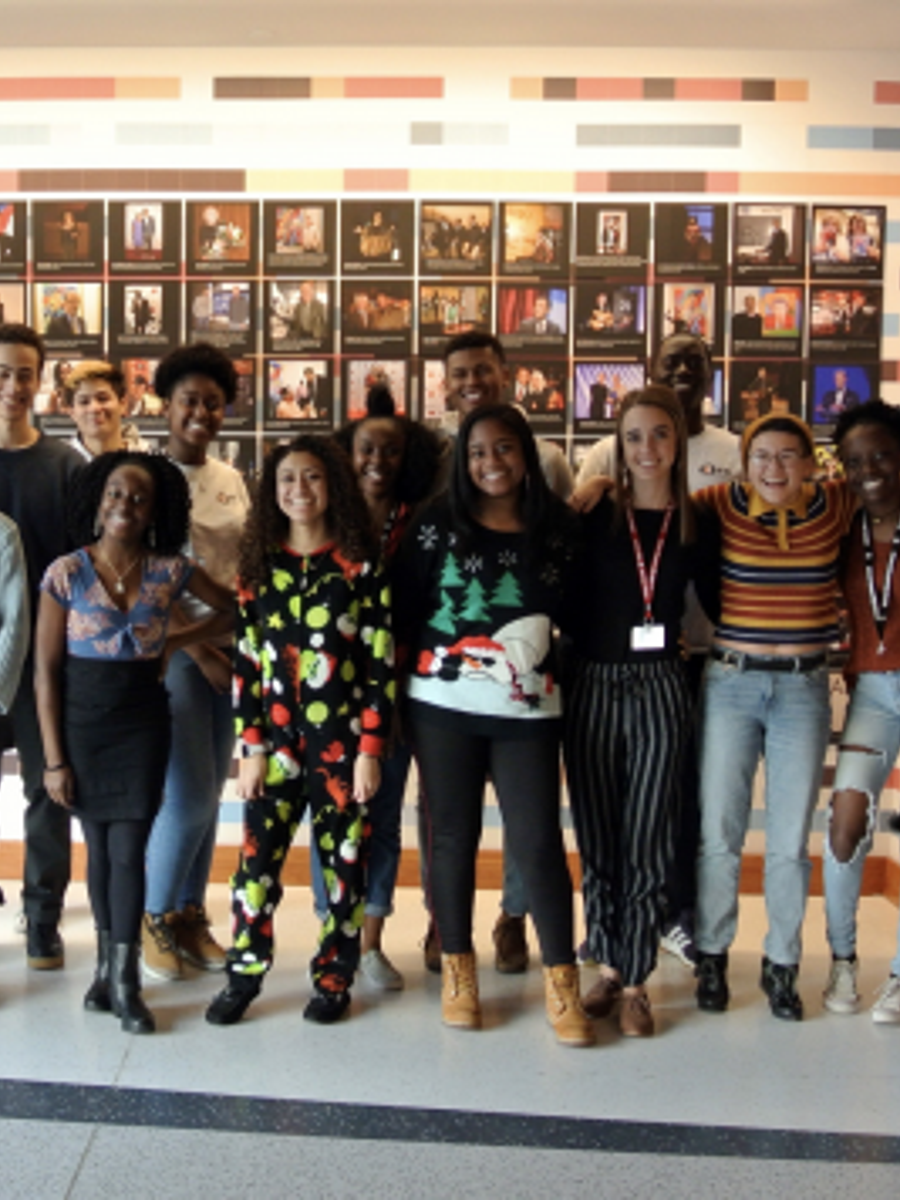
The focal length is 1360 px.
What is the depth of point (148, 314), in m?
5.008
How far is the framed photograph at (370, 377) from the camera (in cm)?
498.4
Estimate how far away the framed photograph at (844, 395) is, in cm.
490.2
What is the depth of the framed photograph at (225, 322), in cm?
499.6
